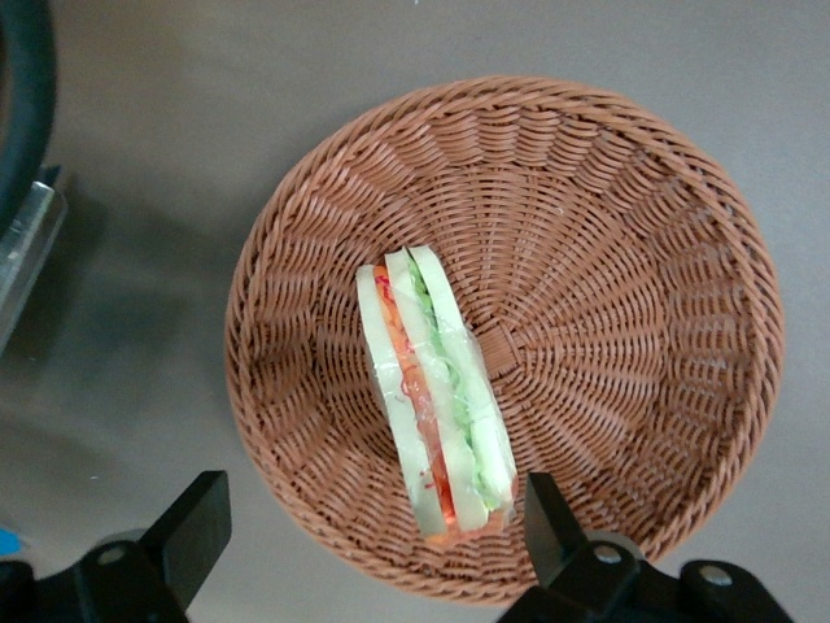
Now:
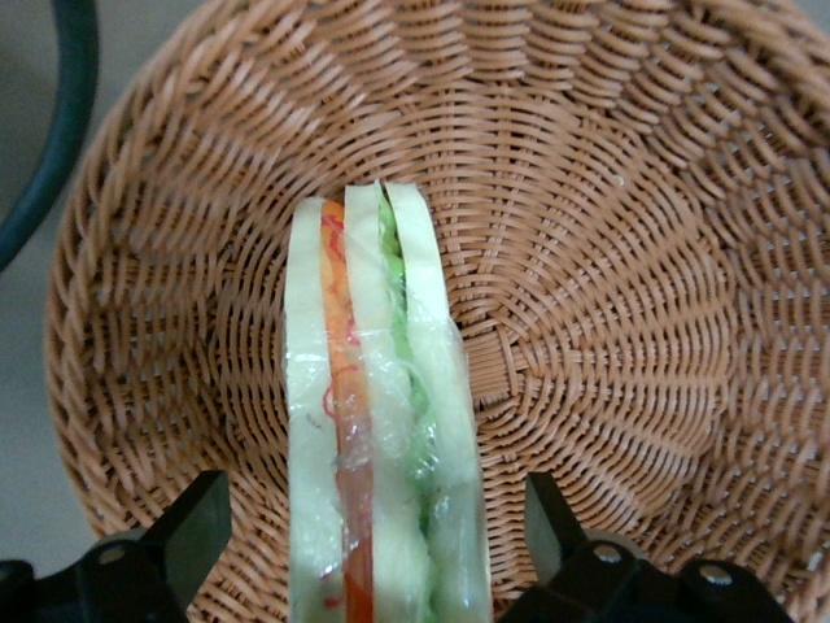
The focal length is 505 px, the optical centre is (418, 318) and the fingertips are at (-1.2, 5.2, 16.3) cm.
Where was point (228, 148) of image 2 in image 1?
[309, 247]
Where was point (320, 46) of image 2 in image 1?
[354, 177]
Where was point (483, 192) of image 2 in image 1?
[472, 238]
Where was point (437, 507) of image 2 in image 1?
[473, 430]
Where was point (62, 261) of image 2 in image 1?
[232, 339]
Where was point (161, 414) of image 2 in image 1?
[297, 418]
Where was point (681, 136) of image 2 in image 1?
[592, 177]
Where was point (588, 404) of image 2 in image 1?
[570, 360]
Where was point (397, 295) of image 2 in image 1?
[430, 319]
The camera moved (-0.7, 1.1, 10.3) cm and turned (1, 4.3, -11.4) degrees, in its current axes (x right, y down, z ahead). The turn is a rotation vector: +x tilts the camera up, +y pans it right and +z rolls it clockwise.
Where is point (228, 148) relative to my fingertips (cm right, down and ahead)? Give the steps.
In image 1: (309, 247)
Lens distortion: small
With the camera's turn undone = (309, 247) rotated by (-1, -4.3, 11.4) degrees = (285, 230)
Parallax in y = 230 − 148 = 82 px
Pixels from centre = 230 − 318 = -88 px
Depth = (focal length × move down − pixels from centre × move ahead) / parallax = (505 × 1.1 − (-88) × 10.3) / 82 = (555.5 − (-906.4)) / 82 = 1461.9 / 82 = 17.8 cm
Right of the camera = (x − centre x) × depth / focal length = (228 − 418) × 17.8 / 505 = -6.7 cm
Down from the camera = (y − centre y) × depth / focal length = (148 − 318) × 17.8 / 505 = -6.0 cm
From the fingertips = (right, down, depth) − fingertips = (-6.7, -6.0, 17.8) − (-1.2, 5.2, 16.3) = (-5.5, -11.2, 1.5) cm
Between the fingers? no
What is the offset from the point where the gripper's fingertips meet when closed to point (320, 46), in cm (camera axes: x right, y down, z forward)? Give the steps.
In image 1: (354, 177)
Lens distortion: small
With the camera's turn undone = (354, 177) rotated by (-1, -4.3, 11.4) degrees = (344, 171)
Parallax in y = 171 − 46 = 125 px
Pixels from centre = 171 − 318 = -147 px
Depth = (focal length × move down − pixels from centre × move ahead) / parallax = (505 × 1.1 − (-147) × 10.3) / 125 = (555.5 − (-1514.1)) / 125 = 2069.6 / 125 = 16.6 cm
Right of the camera = (x − centre x) × depth / focal length = (320 − 418) × 16.6 / 505 = -3.2 cm
Down from the camera = (y − centre y) × depth / focal length = (46 − 318) × 16.6 / 505 = -8.9 cm
From the fingertips = (right, down, depth) − fingertips = (-3.2, -8.9, 16.6) − (-1.2, 5.2, 16.3) = (-2.0, -14.1, 0.3) cm
Between the fingers? no
